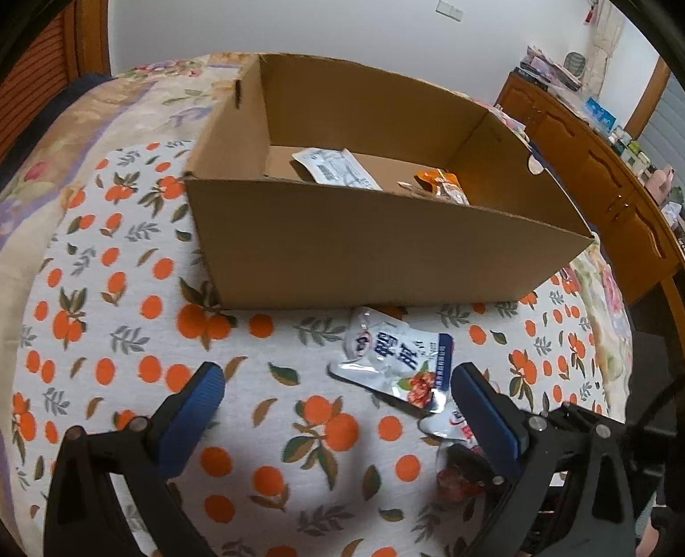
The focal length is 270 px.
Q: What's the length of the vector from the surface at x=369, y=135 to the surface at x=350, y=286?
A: The segment joining the surface at x=369, y=135 and the surface at x=350, y=286 has a length of 239 mm.
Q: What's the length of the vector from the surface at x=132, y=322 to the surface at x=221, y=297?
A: The segment joining the surface at x=132, y=322 and the surface at x=221, y=297 has a length of 84 mm.
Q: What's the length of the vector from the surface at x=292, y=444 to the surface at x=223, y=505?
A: The segment joining the surface at x=292, y=444 and the surface at x=223, y=505 has a length of 67 mm.
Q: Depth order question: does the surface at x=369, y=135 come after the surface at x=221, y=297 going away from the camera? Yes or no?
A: Yes
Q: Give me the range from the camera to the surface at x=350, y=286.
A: In camera coordinates, the surface at x=350, y=286 has a depth of 180 mm.
